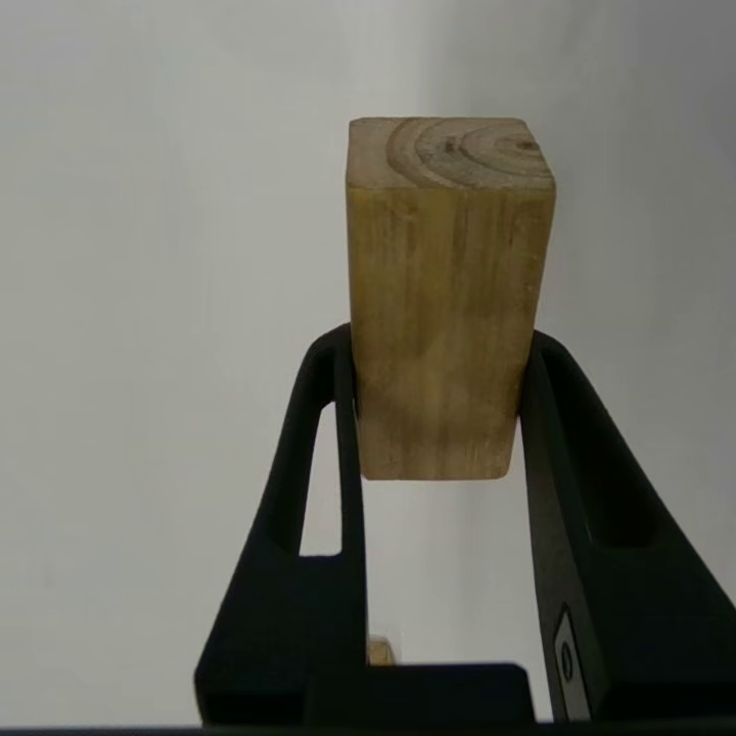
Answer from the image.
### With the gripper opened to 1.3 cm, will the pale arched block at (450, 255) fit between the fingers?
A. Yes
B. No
B.

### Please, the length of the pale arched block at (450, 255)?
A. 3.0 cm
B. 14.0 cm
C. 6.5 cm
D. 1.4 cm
C.

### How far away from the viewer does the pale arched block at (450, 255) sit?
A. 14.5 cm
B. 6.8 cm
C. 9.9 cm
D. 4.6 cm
C.

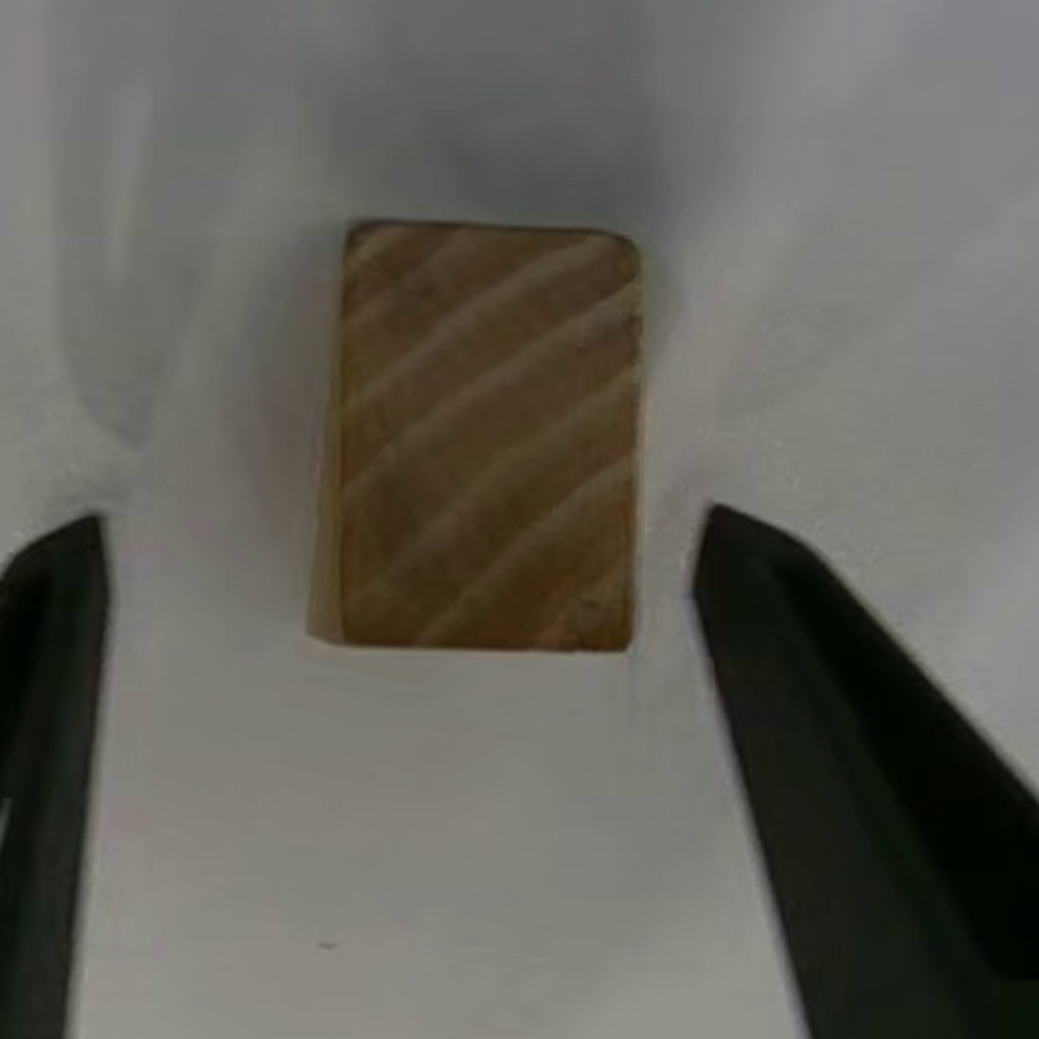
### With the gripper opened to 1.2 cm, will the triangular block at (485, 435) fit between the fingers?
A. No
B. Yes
A.

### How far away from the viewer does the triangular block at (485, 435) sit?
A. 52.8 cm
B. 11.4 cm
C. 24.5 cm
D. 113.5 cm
B.

